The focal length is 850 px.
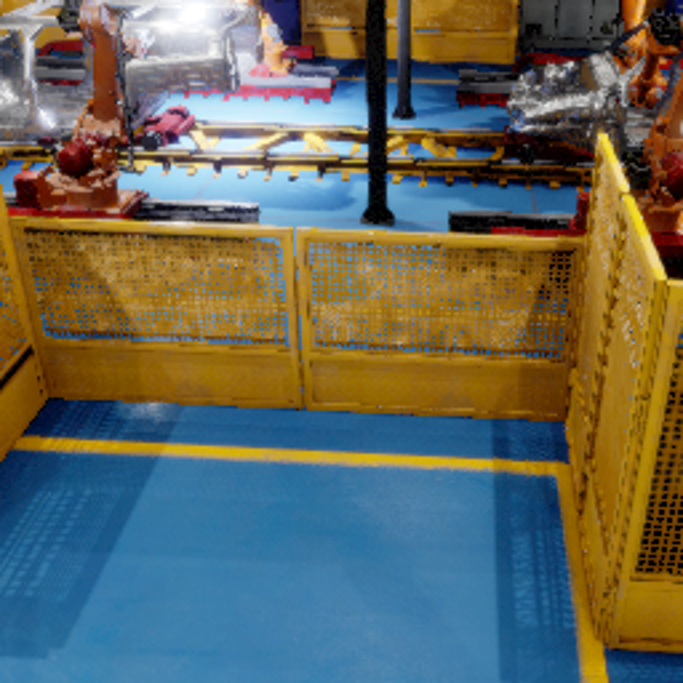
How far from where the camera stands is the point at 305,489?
5.87 m

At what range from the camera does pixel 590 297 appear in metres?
5.43

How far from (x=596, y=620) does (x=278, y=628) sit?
177 centimetres

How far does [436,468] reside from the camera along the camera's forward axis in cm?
599

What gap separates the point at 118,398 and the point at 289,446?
1473 mm

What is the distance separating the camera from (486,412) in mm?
6398

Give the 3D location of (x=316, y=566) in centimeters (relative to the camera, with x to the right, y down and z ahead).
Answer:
(-11, 133, 529)

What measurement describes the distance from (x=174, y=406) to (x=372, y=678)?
284 cm

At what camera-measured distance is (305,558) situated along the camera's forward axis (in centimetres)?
535

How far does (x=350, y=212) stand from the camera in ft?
32.1

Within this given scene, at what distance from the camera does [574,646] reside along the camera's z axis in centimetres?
470

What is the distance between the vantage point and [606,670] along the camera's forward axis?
456 centimetres

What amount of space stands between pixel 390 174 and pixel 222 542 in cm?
638

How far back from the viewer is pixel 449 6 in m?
15.2

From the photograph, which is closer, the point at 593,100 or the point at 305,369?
the point at 305,369

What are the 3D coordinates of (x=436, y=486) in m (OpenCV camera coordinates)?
(0.68, 0.96, 5.83)

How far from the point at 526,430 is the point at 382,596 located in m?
1.85

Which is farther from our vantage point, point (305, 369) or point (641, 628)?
point (305, 369)

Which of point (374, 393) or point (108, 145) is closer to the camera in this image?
point (374, 393)

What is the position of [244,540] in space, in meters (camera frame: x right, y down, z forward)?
(-0.56, 1.21, 5.51)

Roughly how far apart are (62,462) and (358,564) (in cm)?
229

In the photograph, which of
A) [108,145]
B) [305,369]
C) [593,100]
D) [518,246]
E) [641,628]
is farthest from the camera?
[593,100]

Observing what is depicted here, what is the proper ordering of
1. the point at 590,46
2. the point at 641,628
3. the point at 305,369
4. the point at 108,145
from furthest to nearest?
the point at 590,46, the point at 108,145, the point at 305,369, the point at 641,628
